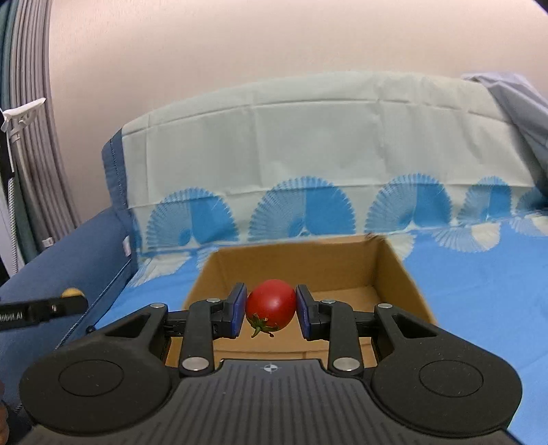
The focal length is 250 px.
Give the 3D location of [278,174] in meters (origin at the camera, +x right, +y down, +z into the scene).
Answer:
(0.017, -0.139, 0.618)

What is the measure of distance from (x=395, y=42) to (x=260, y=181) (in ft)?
2.12

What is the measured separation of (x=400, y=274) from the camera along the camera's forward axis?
31.3 centimetres

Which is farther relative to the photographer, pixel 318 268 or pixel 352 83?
pixel 352 83

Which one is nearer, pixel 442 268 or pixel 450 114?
pixel 442 268

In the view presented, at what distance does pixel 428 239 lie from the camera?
56.6 centimetres

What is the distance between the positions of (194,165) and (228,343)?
451 millimetres

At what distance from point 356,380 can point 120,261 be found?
701mm

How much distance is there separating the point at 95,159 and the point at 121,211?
1.205ft

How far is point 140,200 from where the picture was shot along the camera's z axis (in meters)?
0.65

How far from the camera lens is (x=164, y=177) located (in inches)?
25.02

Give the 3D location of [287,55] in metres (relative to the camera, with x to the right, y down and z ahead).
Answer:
(0.047, -0.529, 0.641)

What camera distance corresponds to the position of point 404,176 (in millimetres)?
589

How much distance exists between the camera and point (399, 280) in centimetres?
31.7

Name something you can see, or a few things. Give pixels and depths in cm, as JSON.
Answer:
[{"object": "tomato", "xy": [271, 303], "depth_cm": 12.3}, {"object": "box", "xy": [394, 270], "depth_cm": 33.7}, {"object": "sheet", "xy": [480, 291], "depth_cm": 36.3}, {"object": "cushion", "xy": [308, 144], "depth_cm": 59.6}]

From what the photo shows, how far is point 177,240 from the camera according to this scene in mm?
678

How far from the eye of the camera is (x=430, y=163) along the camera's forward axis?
572mm

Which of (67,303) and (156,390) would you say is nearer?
(156,390)
